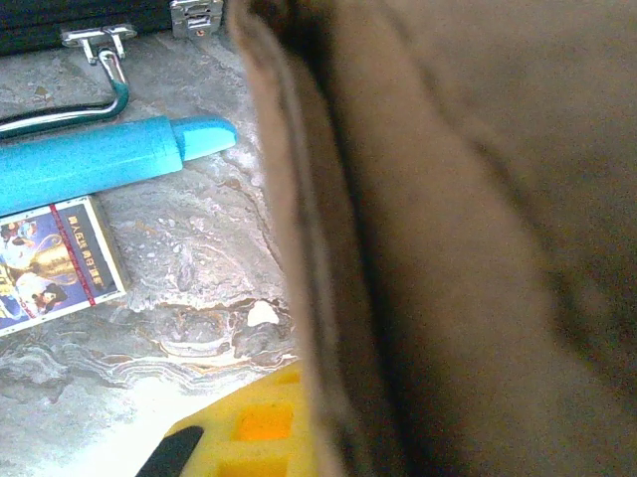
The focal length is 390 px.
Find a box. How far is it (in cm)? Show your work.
Location: (61, 268)
Opposite edges: (31, 211), (65, 314)
Size in pixels = sqrt((65 - 31)^2 + (314 - 211)^2) = 108 px
Physical size: about 5.9 cm
Distance = focal length * physical size / size in pixels = 390 * 5.9 / 108 = 21.3 cm
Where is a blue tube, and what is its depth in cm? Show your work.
Location: (63, 168)
Opposite edges: (106, 127), (120, 185)
Size in pixels = sqrt((120 - 106)^2 + (185 - 127)^2) = 60 px
Physical size: about 3.1 cm
Distance = focal length * physical size / size in pixels = 390 * 3.1 / 60 = 20.1 cm
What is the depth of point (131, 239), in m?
0.24
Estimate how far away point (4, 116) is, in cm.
21.3
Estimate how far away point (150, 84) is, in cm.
23.6
